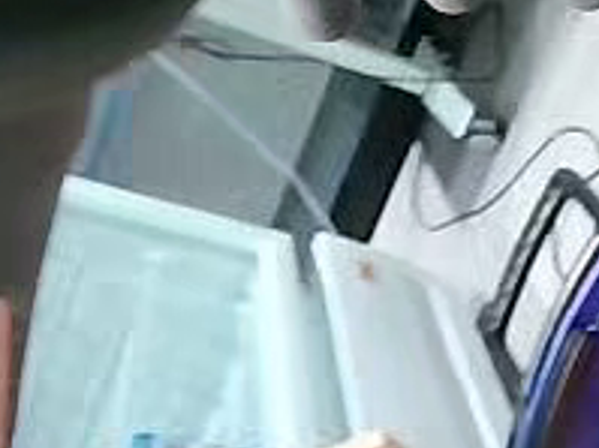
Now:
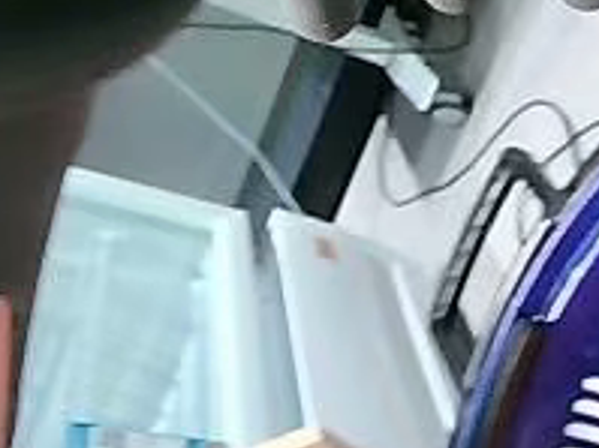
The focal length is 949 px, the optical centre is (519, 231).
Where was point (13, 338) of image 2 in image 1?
on the gripper
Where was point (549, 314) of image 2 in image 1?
out of view
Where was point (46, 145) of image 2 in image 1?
on the gripper
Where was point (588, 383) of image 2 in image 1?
out of view
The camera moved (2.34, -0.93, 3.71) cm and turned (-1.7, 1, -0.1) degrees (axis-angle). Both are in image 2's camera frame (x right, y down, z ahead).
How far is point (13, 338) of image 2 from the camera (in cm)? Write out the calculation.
In image 1: it moves with the camera, so can't triangulate
Estimated depth ≈ 7.9 cm
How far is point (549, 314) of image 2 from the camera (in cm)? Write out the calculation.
In image 1: out of view, so can't triangulate
Estimated depth ≈ 55.4 cm
